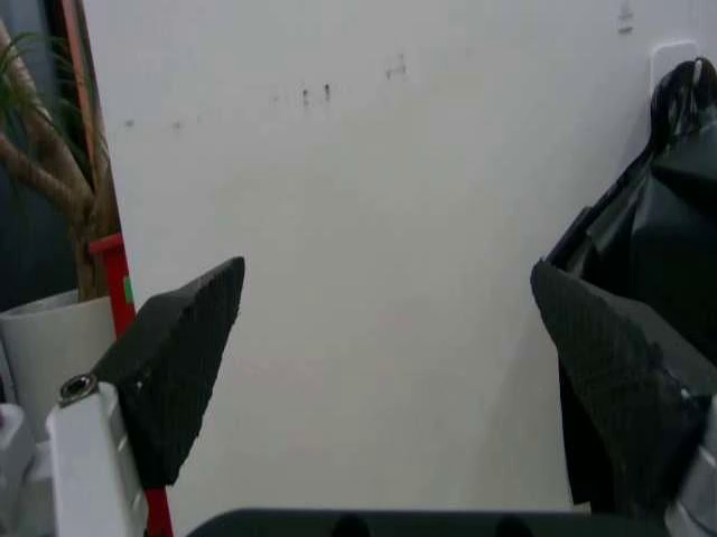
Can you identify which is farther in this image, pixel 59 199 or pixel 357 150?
pixel 59 199

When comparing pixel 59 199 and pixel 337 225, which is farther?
pixel 59 199

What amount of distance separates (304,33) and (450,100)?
206mm

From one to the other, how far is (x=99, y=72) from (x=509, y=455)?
2.331ft

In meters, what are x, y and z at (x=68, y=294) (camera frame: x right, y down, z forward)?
(-0.803, 0.052, 1.000)

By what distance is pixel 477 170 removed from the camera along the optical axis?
0.481 m

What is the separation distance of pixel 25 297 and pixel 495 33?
1.201 meters

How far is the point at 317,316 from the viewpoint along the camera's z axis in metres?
0.520

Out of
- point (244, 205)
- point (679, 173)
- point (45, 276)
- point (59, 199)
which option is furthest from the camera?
point (45, 276)

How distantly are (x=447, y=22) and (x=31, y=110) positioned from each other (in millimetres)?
943

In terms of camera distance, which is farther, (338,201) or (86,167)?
(86,167)

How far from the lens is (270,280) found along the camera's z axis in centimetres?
52.1

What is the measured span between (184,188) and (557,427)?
1.912ft

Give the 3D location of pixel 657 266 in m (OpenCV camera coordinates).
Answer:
(0.343, -0.003, 0.416)

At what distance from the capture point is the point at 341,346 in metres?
0.521

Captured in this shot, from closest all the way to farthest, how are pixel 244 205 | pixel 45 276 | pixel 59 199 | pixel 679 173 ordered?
1. pixel 679 173
2. pixel 244 205
3. pixel 59 199
4. pixel 45 276

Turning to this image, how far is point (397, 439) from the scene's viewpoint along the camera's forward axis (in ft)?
1.730

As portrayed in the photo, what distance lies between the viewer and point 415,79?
18.81 inches

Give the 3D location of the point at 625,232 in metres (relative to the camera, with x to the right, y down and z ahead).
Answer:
(0.313, -0.033, 0.423)

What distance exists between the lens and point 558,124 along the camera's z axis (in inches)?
18.36

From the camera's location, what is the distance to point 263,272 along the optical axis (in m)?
0.521

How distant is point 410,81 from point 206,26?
28.4cm

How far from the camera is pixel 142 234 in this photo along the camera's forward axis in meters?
0.530
